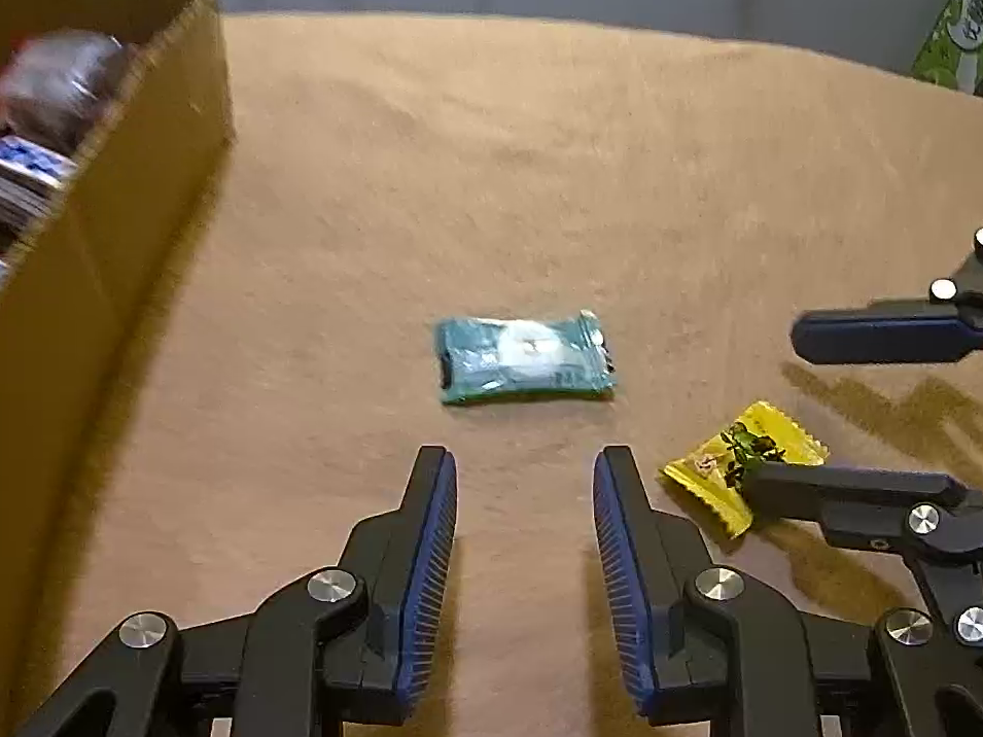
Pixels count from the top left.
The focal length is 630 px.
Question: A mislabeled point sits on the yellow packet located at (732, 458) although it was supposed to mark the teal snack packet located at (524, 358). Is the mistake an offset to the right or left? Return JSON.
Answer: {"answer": "right"}

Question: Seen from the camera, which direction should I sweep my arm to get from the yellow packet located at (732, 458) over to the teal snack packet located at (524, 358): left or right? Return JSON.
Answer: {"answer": "left"}

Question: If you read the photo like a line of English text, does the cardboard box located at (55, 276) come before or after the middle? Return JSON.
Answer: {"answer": "before"}

